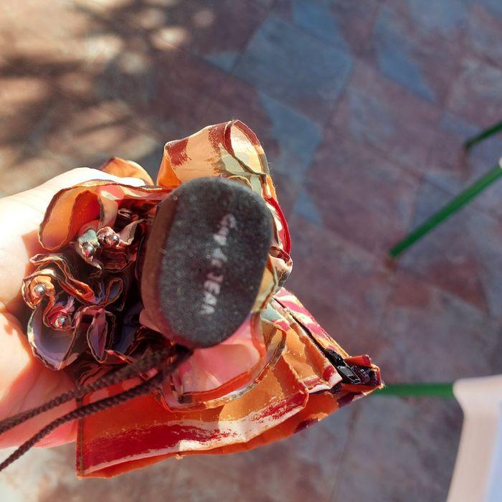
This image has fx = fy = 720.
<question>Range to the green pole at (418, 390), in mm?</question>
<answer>995</answer>
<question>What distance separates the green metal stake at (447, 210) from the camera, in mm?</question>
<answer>1255</answer>
